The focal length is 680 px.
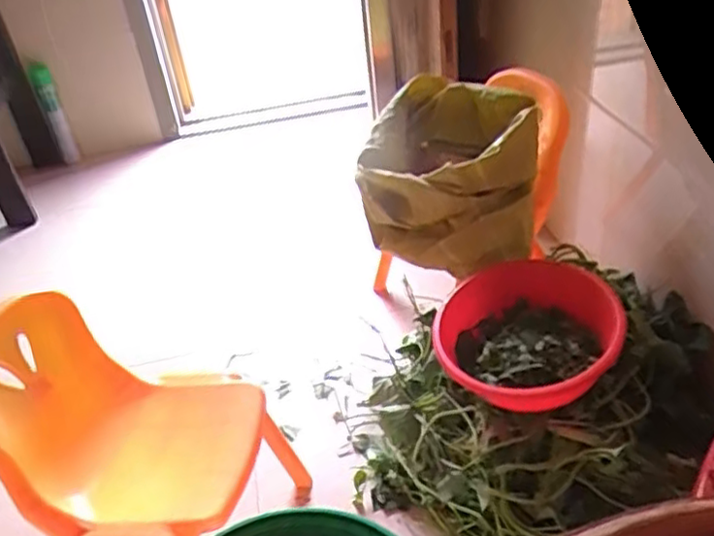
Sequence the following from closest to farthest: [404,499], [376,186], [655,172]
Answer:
[404,499] → [376,186] → [655,172]

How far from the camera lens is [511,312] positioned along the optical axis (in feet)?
4.067

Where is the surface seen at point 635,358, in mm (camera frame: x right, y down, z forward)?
(470, 153, 1140)

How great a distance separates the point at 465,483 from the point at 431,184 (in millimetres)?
553

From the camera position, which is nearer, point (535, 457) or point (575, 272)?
point (535, 457)

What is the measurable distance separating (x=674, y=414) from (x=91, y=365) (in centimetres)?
101.8

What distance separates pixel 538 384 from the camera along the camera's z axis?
3.454 ft

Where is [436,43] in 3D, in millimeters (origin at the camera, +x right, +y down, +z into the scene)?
(245, -696, 2093)

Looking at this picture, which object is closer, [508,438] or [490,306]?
[508,438]

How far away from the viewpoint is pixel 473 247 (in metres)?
1.372

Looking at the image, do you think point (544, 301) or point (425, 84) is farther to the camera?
point (425, 84)

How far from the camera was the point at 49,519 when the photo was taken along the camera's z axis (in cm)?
88.1

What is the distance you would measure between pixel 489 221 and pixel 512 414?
1.388 feet

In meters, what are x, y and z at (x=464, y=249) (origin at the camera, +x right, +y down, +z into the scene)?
(0.215, -0.038, 1.357)

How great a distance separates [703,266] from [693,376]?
0.236 m

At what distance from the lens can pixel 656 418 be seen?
1235 millimetres

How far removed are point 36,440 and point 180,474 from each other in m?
0.206

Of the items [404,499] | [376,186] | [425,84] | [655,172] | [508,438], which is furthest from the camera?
[655,172]

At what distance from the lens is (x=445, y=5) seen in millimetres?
1912

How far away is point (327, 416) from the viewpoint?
54.53 inches

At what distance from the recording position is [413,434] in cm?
123.6

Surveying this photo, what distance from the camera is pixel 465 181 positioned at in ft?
4.225

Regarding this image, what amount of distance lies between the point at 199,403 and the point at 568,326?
63.9 centimetres
